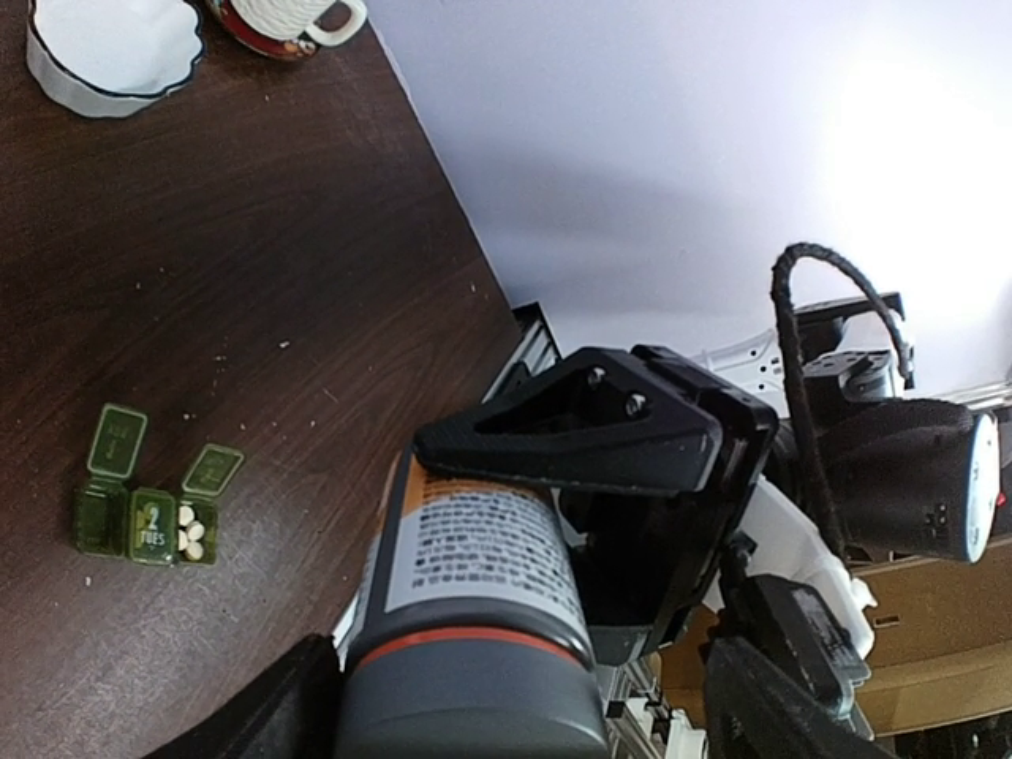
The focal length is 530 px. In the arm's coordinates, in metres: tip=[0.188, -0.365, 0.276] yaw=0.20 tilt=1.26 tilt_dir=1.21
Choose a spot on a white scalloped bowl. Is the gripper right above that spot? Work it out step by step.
White scalloped bowl: pixel (106, 59)
Where the gripper would land: (525, 671)
Error right in the image ≈ -0.163 m
Error up in the image ≈ 0.324 m
Image right, in the arm's axes = (cos(yaw), sin(yaw)) = (cos(0.20), sin(0.20)) = (0.980, 0.199)
Image up, in the arm's axes = (-sin(yaw), cos(yaw)) = (-0.199, 0.980)
Move = error right × image right + error up × image up = -0.163 × (0.980, 0.199) + 0.324 × (-0.199, 0.980) = (-0.224, 0.285) m
New position = tip + move = (0.188, -0.365) + (-0.224, 0.285) = (-0.036, -0.080) m
Distance to move = √((-0.224)² + 0.285²) = 0.362 m
Lined up (within 0.02 m)? 0.362 ≥ 0.02, so no
